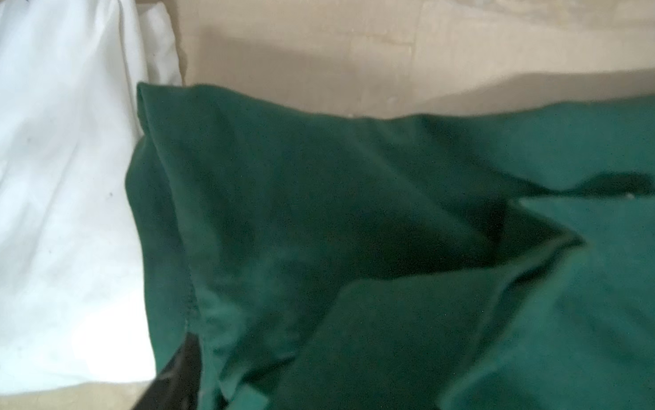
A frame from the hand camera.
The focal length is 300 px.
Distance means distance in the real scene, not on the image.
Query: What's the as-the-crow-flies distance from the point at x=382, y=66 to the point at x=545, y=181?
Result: Best guess: 0.081 m.
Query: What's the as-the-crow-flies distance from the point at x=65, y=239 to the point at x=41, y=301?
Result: Best guess: 0.032 m.
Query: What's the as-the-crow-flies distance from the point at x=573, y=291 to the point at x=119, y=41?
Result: Best guess: 0.217 m.
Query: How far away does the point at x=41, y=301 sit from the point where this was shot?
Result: 0.134 m, roughly.
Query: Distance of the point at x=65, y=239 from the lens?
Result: Roughly 0.131 m.
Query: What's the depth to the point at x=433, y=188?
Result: 0.134 m from the camera.
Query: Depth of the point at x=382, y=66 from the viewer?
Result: Around 0.146 m.
